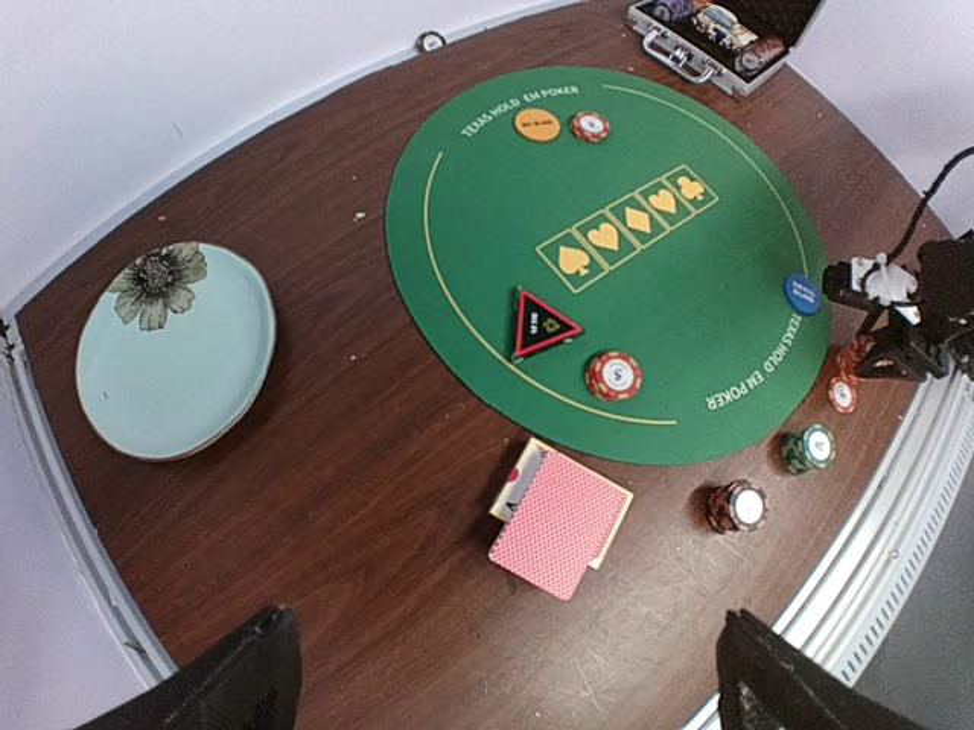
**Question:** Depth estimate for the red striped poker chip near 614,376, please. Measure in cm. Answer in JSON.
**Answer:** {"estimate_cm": 40.8}

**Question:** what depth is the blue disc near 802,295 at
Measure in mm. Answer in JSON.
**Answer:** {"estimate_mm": 477}

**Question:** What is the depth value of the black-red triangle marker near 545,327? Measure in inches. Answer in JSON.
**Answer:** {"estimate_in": 16.5}

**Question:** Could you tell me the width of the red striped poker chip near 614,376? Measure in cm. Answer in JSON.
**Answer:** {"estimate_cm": 4.6}

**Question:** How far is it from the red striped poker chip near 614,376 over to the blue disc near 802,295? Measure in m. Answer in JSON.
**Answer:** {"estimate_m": 0.256}

